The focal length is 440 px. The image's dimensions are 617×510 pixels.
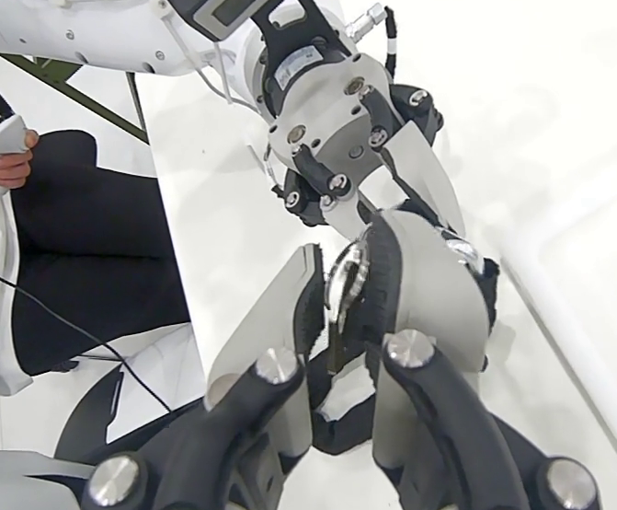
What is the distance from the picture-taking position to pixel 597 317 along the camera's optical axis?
0.747ft

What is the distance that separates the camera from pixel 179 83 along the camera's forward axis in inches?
21.24

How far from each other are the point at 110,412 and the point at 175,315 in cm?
21.3

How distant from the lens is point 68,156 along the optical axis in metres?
0.817

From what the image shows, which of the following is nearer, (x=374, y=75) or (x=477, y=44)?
(x=374, y=75)

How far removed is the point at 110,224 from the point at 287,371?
2.356ft

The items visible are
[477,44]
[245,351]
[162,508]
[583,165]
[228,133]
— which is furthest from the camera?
[228,133]

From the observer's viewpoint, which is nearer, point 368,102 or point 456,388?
point 456,388

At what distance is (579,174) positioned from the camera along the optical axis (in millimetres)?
280

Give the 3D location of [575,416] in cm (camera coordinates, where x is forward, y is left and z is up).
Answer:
(25.3, -16.5, -10.2)

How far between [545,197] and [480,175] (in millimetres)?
51

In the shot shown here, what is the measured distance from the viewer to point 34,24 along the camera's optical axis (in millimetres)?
323

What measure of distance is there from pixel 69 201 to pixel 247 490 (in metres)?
0.749

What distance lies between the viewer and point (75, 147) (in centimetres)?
84.1

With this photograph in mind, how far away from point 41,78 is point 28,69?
3.3cm

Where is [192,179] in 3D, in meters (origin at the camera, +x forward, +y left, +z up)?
(0.487, 0.126, 0.082)

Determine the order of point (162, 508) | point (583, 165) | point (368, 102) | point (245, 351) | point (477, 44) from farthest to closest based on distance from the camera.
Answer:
point (477, 44) → point (583, 165) → point (368, 102) → point (245, 351) → point (162, 508)

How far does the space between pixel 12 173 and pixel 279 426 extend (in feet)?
2.262

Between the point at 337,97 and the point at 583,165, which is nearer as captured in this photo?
the point at 337,97

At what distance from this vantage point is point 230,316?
417mm

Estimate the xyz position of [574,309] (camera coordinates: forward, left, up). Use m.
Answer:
(0.234, -0.151, -0.032)

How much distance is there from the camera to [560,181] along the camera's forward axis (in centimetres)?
28.6

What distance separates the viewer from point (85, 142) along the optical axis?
86.5 centimetres
